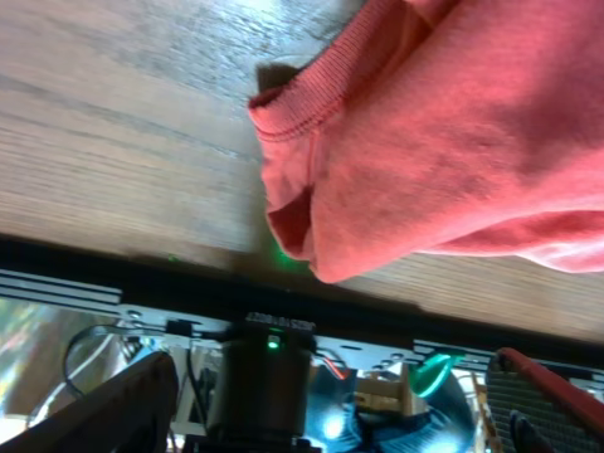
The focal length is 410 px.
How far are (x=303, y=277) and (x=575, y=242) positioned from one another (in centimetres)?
15.7

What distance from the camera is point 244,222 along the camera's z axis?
8.61 inches

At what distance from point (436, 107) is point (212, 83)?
3.26 inches

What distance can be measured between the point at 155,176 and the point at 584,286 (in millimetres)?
252

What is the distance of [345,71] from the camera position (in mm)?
128

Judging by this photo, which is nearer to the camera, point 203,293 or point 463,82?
point 463,82

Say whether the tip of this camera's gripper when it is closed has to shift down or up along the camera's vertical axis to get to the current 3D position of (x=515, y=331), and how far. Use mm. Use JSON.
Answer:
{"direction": "down", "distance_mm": 48}

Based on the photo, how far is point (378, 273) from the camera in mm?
251

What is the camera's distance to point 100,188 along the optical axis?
0.207 metres

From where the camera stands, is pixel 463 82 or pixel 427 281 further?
pixel 427 281

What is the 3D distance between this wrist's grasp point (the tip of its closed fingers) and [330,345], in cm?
20.3

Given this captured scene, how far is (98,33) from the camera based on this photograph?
0.133 metres

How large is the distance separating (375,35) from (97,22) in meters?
0.086

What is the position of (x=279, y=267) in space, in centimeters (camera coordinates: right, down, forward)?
(-1.3, 2.6, 25.8)

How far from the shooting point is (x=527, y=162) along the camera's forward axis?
94 mm

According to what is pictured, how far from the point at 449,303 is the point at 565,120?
0.697 ft

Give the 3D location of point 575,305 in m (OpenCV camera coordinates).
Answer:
(0.184, 0.053, 0.259)

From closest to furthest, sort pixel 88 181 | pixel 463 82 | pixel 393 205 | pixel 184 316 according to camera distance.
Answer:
pixel 463 82, pixel 393 205, pixel 88 181, pixel 184 316

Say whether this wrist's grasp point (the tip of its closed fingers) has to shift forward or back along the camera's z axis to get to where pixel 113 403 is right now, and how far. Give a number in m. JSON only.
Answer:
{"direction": "back", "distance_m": 0.023}

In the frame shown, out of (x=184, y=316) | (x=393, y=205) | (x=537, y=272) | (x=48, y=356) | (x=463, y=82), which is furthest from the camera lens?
(x=48, y=356)

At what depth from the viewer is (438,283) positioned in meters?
0.255

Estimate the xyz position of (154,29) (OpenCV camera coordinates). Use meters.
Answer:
(-0.046, -0.061, 0.130)

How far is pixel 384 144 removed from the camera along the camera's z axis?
0.108m

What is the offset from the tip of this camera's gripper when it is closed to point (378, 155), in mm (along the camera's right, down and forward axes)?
(15, -53, 16)

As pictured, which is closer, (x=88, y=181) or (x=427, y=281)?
(x=88, y=181)

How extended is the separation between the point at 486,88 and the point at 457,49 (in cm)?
1.1

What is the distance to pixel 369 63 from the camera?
0.124 m
